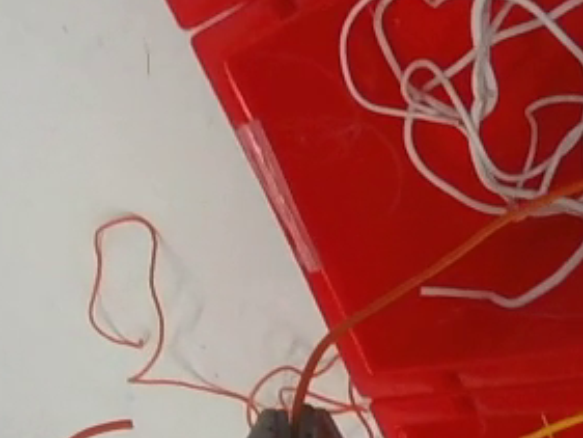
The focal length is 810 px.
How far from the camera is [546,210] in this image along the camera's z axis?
0.244m

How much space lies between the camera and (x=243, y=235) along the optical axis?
36.4cm

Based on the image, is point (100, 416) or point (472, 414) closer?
point (472, 414)

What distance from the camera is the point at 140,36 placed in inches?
13.84

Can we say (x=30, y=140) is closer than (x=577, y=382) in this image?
No

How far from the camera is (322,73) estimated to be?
0.811 feet

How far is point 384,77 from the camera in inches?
10.60

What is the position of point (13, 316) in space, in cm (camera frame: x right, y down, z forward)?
(-17.3, 6.1, 50.3)

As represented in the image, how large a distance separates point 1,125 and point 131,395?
0.544 feet

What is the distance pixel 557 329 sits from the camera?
0.212 metres

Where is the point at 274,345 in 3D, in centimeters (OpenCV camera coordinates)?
(-0.8, 6.1, 38.2)

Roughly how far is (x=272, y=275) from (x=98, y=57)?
0.123 metres

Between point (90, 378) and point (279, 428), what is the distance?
0.385 m

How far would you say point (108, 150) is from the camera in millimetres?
392

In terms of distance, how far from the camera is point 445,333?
238mm

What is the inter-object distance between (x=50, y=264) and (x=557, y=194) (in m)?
0.312

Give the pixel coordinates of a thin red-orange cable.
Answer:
(306, 380)
